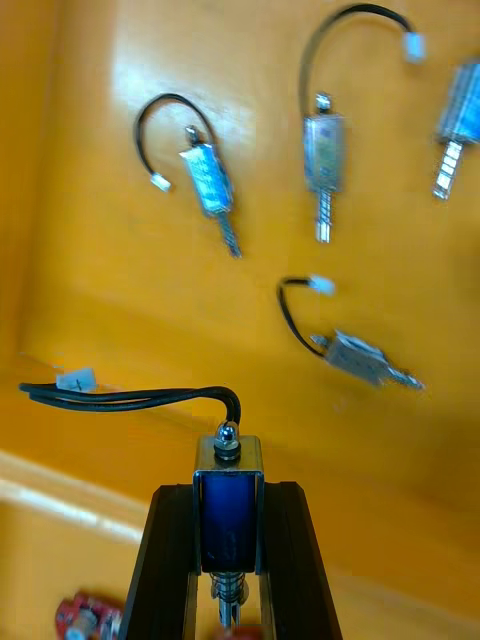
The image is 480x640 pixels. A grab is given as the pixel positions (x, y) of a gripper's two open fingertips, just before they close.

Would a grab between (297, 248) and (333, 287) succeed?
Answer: Yes

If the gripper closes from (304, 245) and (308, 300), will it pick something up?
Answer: Yes

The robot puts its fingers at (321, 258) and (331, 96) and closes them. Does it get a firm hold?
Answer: No

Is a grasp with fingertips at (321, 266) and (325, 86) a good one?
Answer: No

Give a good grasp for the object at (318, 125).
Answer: [[281, 183], [360, 181]]

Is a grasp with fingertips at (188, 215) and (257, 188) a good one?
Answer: Yes

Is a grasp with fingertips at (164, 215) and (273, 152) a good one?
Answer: Yes

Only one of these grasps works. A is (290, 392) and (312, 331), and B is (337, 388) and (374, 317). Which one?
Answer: B

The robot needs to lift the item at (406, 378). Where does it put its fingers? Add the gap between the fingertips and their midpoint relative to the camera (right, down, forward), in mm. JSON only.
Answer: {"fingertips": [[349, 388], [381, 327]], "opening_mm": 38, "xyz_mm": [69, 25, 202]}

